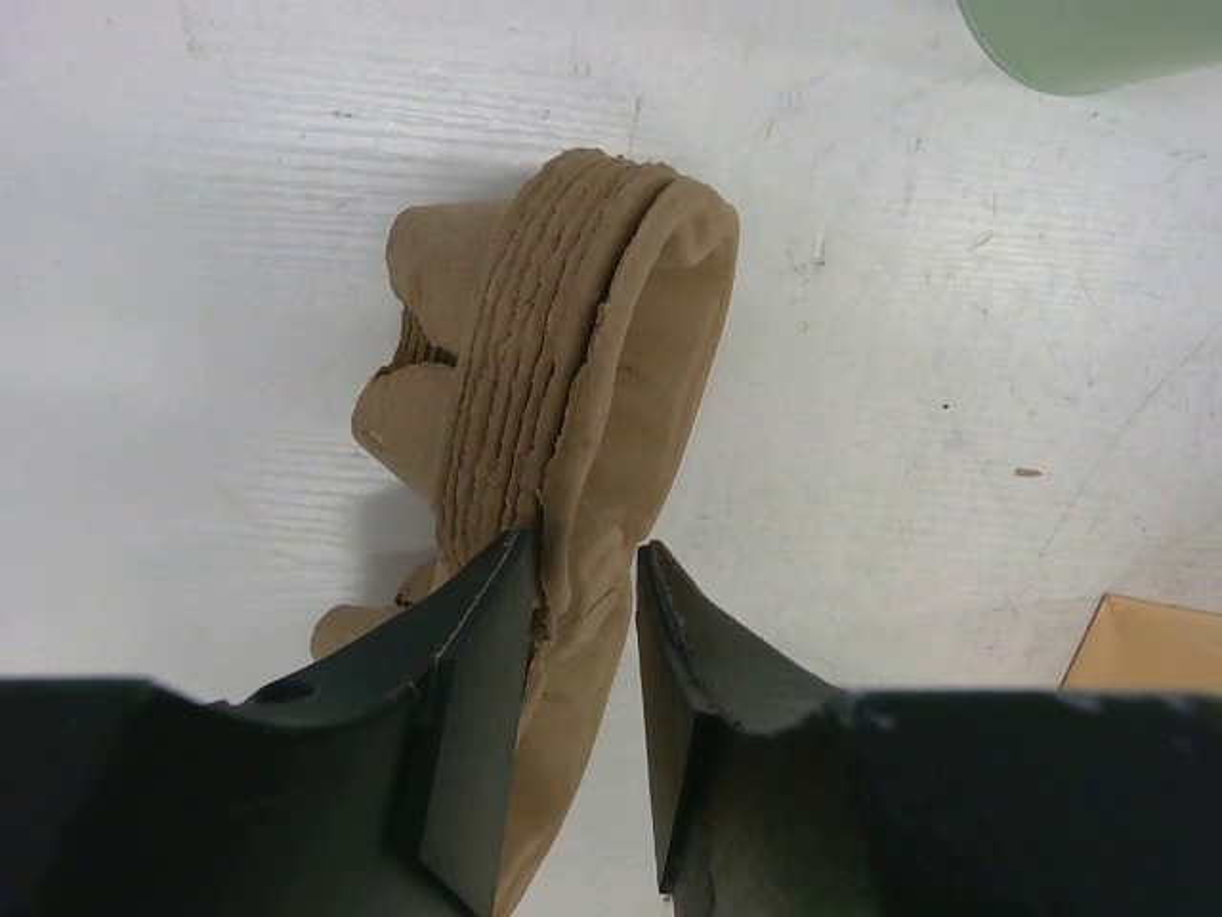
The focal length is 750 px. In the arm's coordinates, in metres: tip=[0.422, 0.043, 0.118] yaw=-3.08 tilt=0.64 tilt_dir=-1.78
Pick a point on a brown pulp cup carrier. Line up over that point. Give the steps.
Brown pulp cup carrier: at (531, 402)
Where the gripper would land: (577, 541)
Offset right in the picture ≈ -0.008 m
Offset up in the picture ≈ 0.029 m
Picture right, in the arm's axes = (cos(yaw), sin(yaw)) = (cos(-3.08), sin(-3.08)) = (-0.998, -0.062)
Picture up, in the arm's axes = (-sin(yaw), cos(yaw)) = (0.062, -0.998)
Move = offset right · picture right + offset up · picture up = -0.008 · (-0.998, -0.062) + 0.029 · (0.062, -0.998) = (0.010, -0.028) m
New position = tip + move = (0.422, 0.043) + (0.010, -0.028) = (0.432, 0.015) m
Length of the move = √(0.010² + (-0.028)²) = 0.030 m
Lined up already (within 0.02 m)? 0.030 ≥ 0.02, so no
